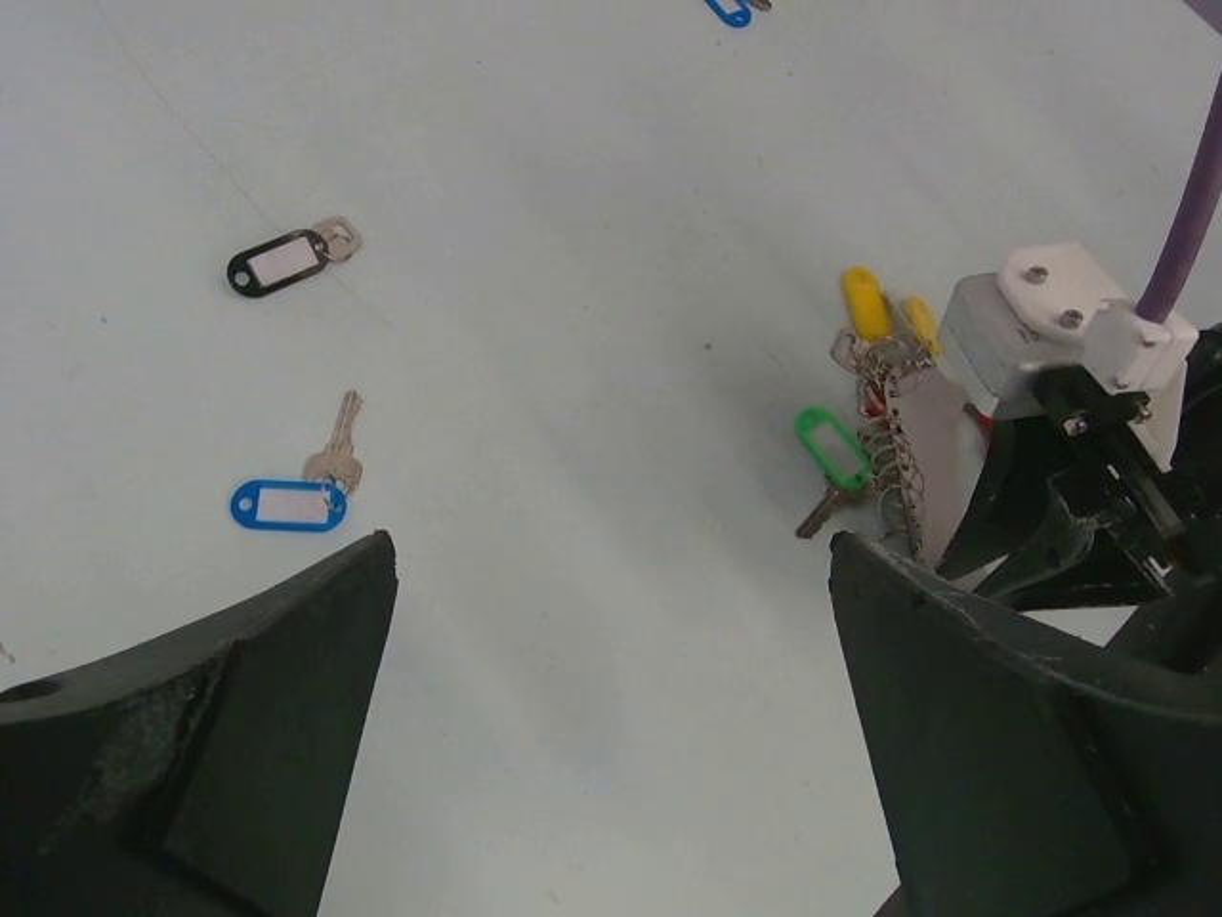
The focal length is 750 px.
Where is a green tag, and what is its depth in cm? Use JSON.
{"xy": [833, 447], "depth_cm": 38.8}
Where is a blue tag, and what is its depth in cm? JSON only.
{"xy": [264, 505], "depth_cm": 32.3}
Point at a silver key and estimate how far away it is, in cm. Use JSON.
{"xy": [337, 467], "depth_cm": 33.5}
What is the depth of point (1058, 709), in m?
0.073
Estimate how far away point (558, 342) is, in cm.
37.9
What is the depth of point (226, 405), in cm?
33.7
